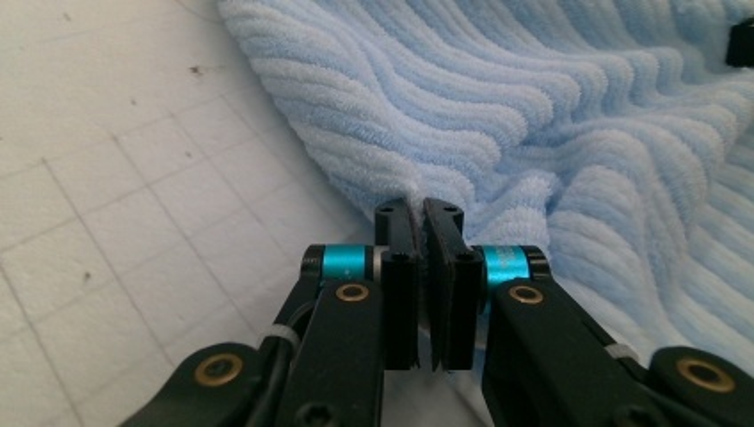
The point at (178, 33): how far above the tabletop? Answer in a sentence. Relative to the tabletop, the height of the point at (178, 33) is 0.0 cm.
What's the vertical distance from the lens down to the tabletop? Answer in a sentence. The camera is 10.8 cm above the tabletop.
